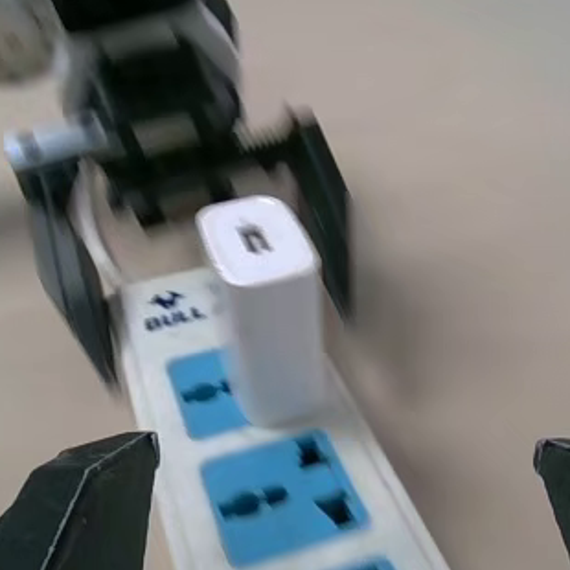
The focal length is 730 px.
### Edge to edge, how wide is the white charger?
approx. 0.025 m

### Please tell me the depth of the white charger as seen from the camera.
approx. 0.168 m

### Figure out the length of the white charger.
approx. 0.058 m

